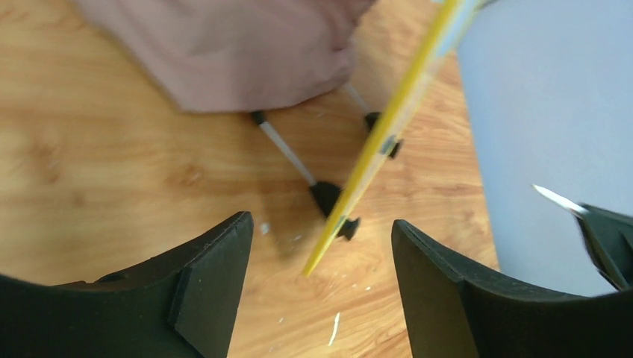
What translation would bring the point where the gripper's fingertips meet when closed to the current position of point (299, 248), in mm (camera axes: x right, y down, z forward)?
(-22, 49, 177)

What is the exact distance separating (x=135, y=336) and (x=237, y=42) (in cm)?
26.7

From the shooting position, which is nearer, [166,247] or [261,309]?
[166,247]

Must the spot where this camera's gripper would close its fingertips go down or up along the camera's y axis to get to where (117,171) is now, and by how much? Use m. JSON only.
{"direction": "up", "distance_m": 0.026}

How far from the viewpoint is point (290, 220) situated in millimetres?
324

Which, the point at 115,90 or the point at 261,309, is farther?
the point at 261,309

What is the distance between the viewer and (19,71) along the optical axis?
0.641ft

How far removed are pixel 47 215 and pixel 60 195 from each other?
1.4 cm

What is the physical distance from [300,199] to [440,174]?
355mm

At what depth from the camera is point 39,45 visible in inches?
8.06

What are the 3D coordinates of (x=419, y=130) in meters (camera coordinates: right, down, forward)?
(0.170, -0.092, 0.566)

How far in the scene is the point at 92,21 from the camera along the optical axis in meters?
0.223

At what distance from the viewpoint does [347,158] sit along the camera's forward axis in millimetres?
406

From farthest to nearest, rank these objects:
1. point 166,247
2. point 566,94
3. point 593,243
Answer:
point 566,94 → point 593,243 → point 166,247

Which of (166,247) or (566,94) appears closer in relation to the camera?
(166,247)

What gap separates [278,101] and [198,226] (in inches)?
5.66

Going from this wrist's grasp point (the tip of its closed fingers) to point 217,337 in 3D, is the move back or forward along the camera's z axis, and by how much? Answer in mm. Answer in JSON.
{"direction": "back", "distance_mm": 44}

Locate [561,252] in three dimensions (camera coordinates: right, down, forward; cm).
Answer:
(52.8, 15.5, 70.2)

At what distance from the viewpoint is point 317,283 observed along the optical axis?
335mm

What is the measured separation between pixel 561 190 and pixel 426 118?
37.5 centimetres

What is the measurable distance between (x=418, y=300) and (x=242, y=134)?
0.239m

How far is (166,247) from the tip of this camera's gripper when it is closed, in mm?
147

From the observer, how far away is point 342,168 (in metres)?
0.396

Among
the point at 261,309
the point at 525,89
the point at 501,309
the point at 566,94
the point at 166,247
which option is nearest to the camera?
the point at 501,309

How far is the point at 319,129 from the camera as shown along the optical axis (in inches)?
14.94

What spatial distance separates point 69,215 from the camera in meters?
0.200

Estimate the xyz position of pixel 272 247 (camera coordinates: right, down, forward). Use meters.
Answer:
(-0.047, 0.062, 0.303)
